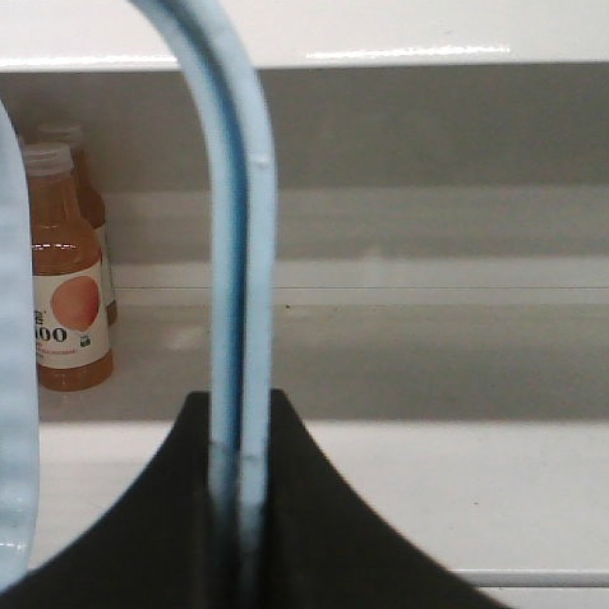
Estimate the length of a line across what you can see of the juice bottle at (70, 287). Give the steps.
Actual span ~ 20.8 cm
Endpoints: (62, 144), (77, 390)
Apparent span = sqrt((77 - 62)**2 + (390 - 144)**2) = 246 px
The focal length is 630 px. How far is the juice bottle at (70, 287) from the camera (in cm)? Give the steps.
Distance from the camera = focal length * actual span / apparent span = 630 * 20.8 / 246 = 53.3 cm
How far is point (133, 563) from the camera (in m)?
0.068
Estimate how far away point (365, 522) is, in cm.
7.8
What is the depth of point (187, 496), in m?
0.083
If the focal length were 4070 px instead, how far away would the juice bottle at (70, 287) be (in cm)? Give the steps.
Distance from the camera = focal length * actual span / apparent span = 4070 * 20.8 / 246 = 344.1 cm
